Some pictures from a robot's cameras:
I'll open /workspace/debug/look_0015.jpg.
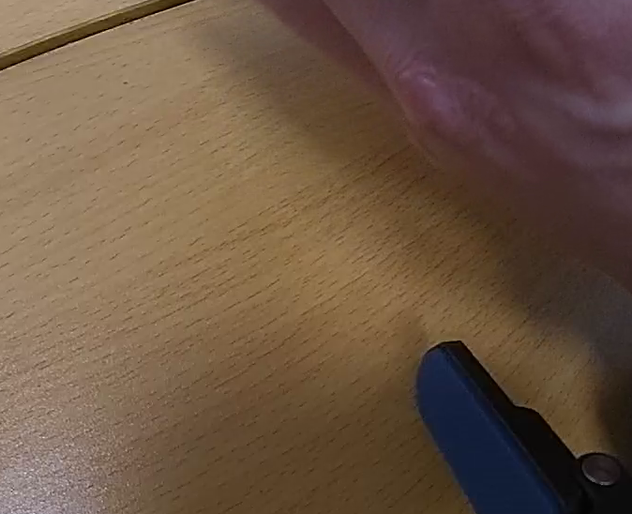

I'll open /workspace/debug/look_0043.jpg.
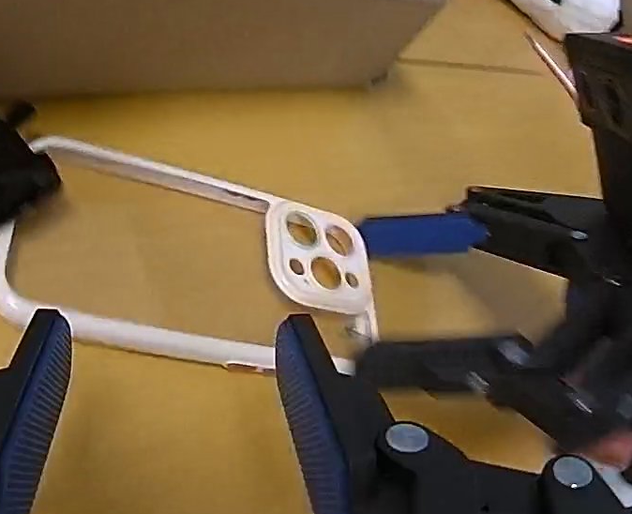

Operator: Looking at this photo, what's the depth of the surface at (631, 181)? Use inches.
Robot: 7.3
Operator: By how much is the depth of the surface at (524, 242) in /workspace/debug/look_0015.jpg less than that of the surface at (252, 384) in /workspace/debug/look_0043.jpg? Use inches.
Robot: 2.0
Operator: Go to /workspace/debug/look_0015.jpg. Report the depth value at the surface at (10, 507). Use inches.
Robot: 3.7
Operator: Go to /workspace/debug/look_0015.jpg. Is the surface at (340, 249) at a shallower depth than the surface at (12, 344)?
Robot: no
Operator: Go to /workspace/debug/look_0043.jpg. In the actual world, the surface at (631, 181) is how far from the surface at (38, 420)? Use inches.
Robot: 7.7
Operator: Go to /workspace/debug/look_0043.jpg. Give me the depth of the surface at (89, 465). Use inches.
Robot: 6.1
